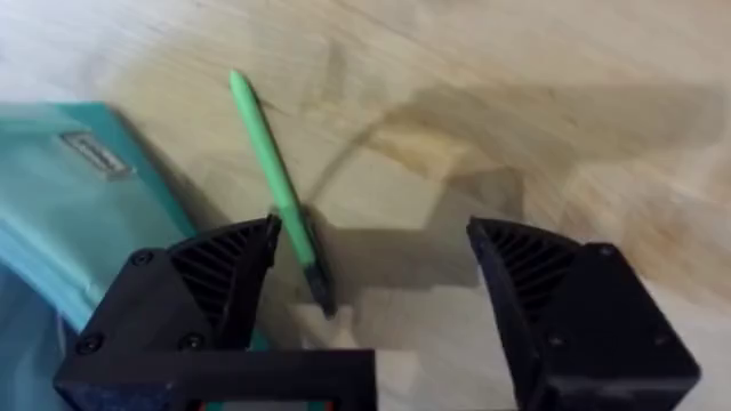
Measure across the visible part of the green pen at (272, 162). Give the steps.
Real size: about 15.2 cm
Endpoints: (235, 70), (334, 314)
Size in the image = sqrt((334 - 235)^2 + (314 - 70)^2) = 263 px
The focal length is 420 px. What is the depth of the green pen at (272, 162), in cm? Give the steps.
Distance from the camera = focal length * real size / size in the image = 420 * 15.2 / 263 = 24.3 cm
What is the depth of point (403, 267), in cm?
23.9
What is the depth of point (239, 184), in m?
0.248
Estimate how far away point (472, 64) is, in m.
0.221
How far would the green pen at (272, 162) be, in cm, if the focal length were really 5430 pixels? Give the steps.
Distance from the camera = focal length * real size / size in the image = 5430 * 15.2 / 263 = 313.8 cm
